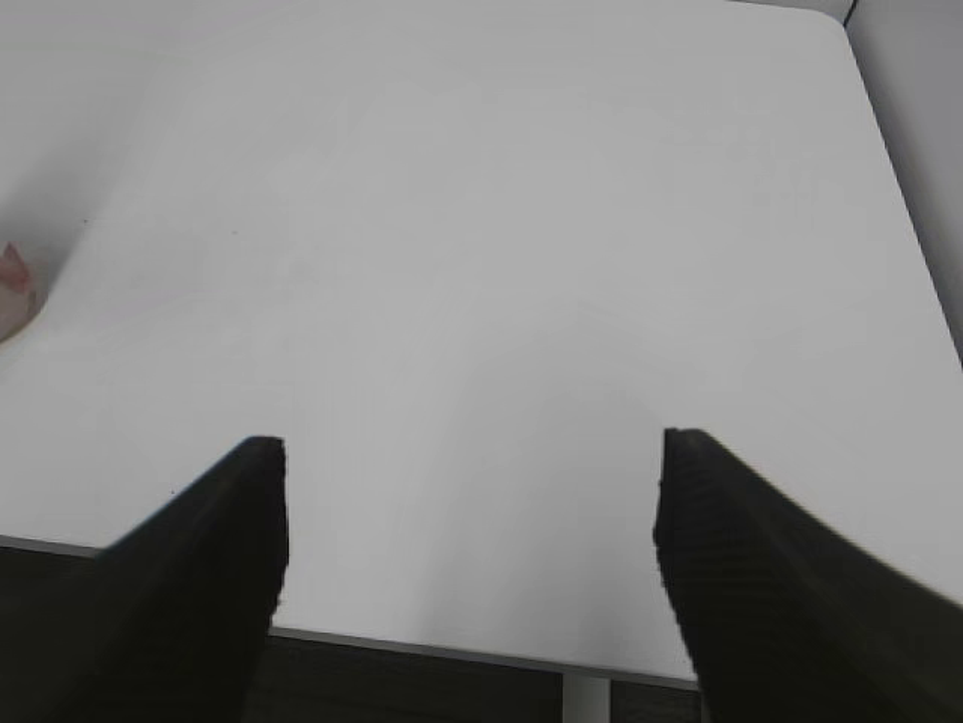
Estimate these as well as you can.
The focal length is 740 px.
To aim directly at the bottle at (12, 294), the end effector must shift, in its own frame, down.
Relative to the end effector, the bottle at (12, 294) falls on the left.
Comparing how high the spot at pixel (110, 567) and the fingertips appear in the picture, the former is lower.
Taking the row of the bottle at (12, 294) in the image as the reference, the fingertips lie below it.
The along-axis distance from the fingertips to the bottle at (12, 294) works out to 278 mm.
